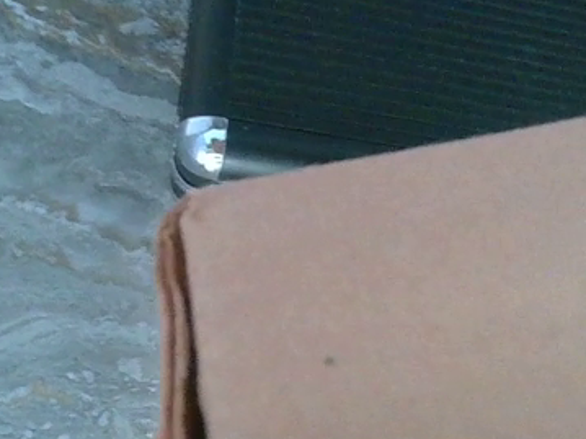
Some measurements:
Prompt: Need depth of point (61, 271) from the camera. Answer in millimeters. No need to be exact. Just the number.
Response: 238

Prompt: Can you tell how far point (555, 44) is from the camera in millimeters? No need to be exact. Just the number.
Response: 240

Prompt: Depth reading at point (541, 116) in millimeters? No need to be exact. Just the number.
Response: 231

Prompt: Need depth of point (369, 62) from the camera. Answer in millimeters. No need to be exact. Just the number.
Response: 220

